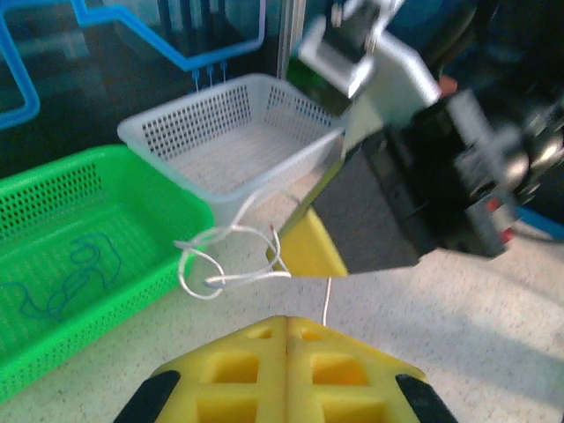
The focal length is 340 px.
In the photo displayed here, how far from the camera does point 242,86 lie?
71.5 centimetres

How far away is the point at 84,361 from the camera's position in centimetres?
38.8

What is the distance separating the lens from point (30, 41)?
44.5 centimetres

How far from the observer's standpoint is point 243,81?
0.712 metres

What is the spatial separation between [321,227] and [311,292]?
0.345m

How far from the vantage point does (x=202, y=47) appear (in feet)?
2.135

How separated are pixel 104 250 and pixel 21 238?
115 millimetres

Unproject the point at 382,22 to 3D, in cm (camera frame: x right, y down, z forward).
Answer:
(4.6, -8.6, 15.5)

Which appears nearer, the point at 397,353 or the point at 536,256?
the point at 397,353

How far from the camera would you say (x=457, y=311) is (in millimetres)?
472

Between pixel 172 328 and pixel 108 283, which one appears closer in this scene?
pixel 172 328

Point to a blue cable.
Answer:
(70,282)

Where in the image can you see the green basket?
[132,220]

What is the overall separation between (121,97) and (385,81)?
534 millimetres

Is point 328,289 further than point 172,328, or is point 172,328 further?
point 328,289

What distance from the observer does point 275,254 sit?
16.4cm

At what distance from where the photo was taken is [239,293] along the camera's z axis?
468mm

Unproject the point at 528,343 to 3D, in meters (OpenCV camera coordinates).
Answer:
(0.323, 0.173, 0.444)

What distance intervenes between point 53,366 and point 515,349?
55.2 centimetres
